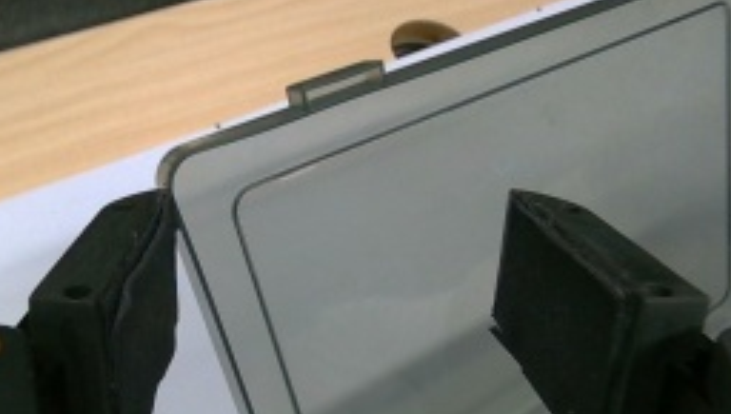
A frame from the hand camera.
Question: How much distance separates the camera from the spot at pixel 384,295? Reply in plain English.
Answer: Measured from the camera, the spot at pixel 384,295 is 6.2 inches away.

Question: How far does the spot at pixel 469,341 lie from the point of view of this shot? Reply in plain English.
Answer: From the viewpoint of this photo, the spot at pixel 469,341 is 6.9 inches away.

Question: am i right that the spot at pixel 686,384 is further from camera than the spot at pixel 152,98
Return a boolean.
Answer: False

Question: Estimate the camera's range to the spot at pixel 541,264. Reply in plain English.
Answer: From the viewpoint of this photo, the spot at pixel 541,264 is 3.8 inches away.

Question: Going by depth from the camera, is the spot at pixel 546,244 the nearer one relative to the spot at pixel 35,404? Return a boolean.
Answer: False

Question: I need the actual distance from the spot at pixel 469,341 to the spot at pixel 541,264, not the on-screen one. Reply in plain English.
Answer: In the real scene, the spot at pixel 469,341 and the spot at pixel 541,264 are separated by 3.3 inches, point to point.

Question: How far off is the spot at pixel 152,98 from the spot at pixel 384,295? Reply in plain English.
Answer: The distance separating the spot at pixel 384,295 and the spot at pixel 152,98 is roughly 7.7 inches.

